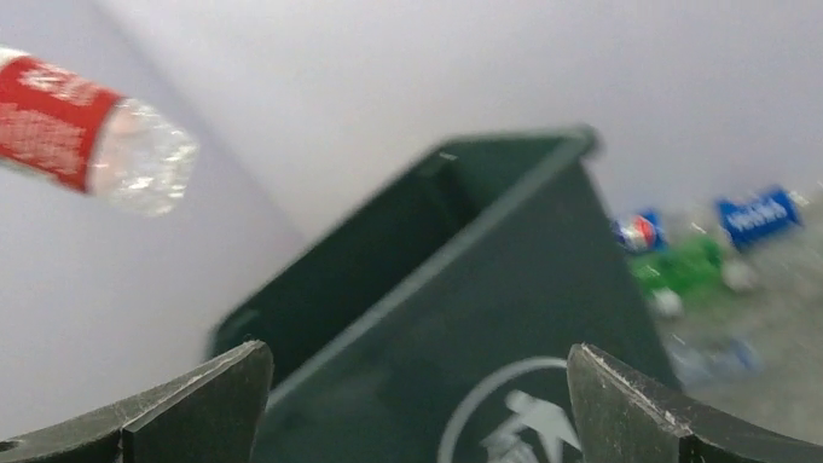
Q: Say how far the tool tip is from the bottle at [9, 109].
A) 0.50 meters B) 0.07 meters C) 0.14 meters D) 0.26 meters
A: D
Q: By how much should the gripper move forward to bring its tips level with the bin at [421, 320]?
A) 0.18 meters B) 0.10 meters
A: B
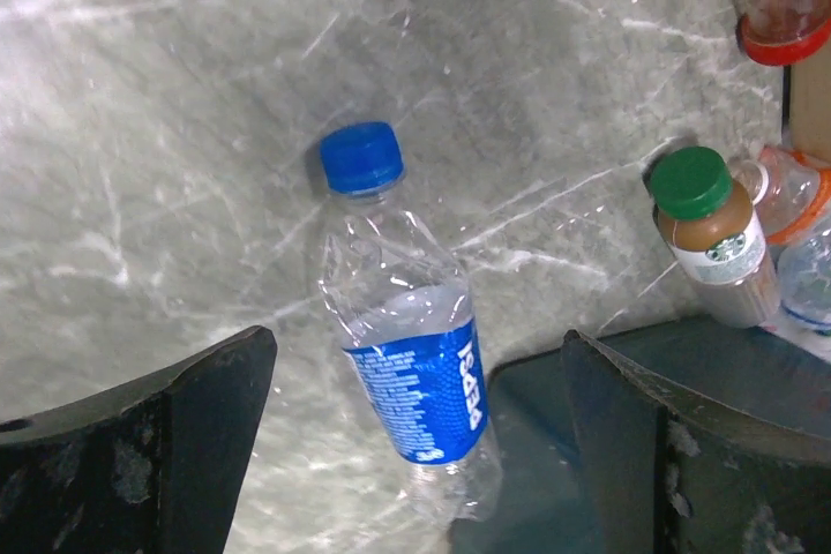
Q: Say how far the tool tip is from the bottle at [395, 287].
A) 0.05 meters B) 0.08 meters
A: B
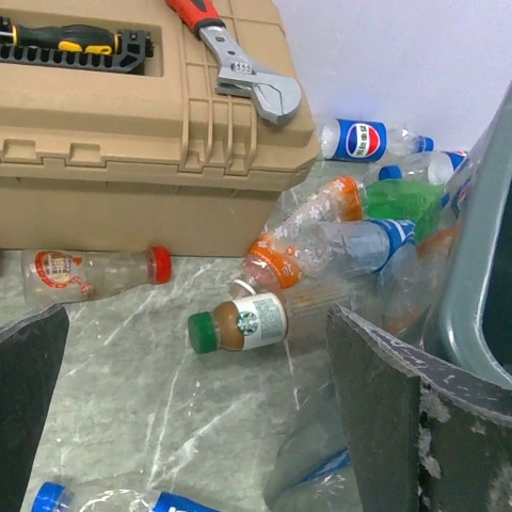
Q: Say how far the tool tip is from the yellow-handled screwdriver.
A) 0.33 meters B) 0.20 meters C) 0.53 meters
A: A
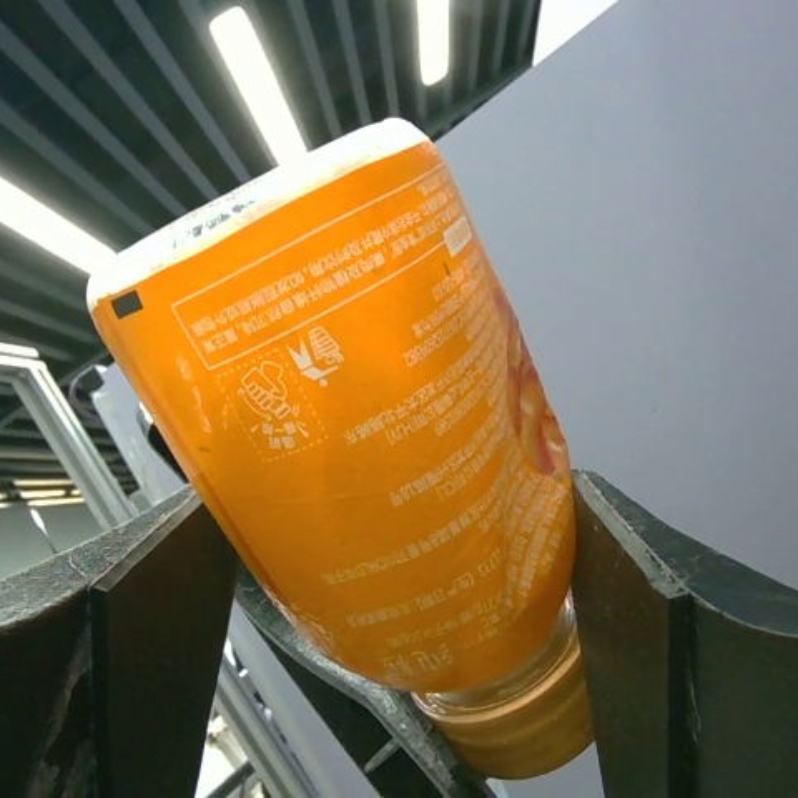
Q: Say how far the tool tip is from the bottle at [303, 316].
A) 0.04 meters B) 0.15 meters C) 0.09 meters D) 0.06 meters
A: D
